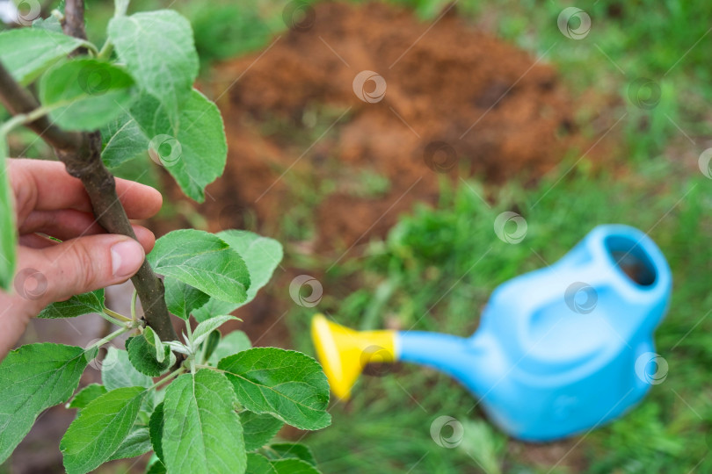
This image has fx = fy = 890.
Figure out whether the green leaf at (158,55) or the watering can spout nozzle at (349,352) is nearer the camera. green leaf
Please work out how wide the watering can spout nozzle at (349,352) is. Answer in millimeters. 79
Guess how far the blue watering can at (541,341) is from the lens. Answer in millimeters. 870
